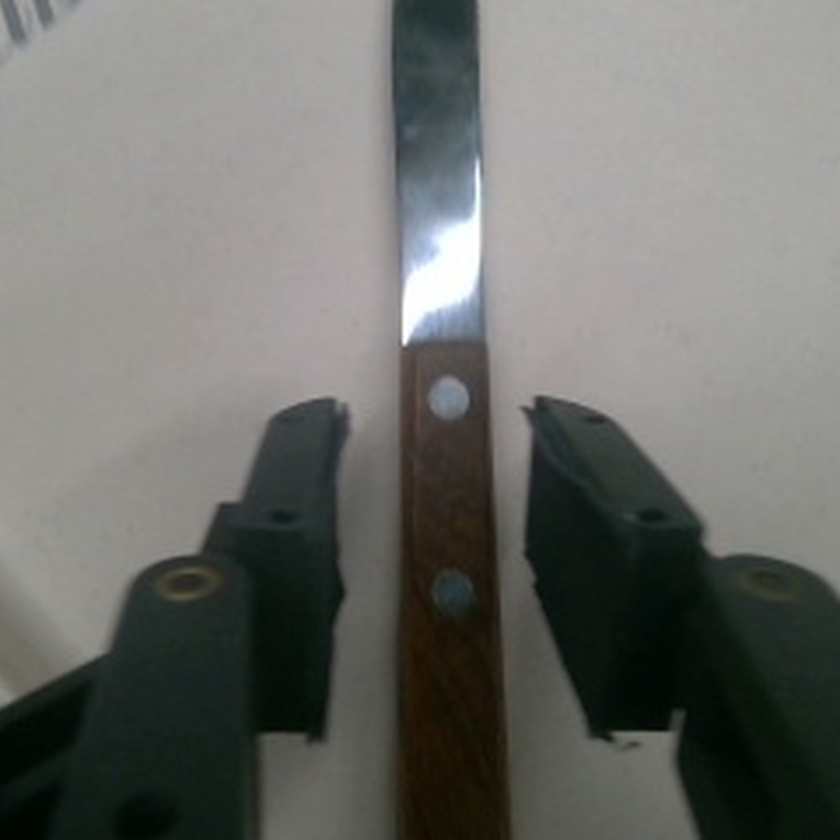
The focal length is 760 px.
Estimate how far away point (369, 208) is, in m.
0.130
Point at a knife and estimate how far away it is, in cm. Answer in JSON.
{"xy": [453, 712], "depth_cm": 9.1}
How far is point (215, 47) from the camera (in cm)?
13.6
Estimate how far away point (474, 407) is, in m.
0.103
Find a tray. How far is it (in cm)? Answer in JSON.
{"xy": [15, 292], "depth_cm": 12.5}
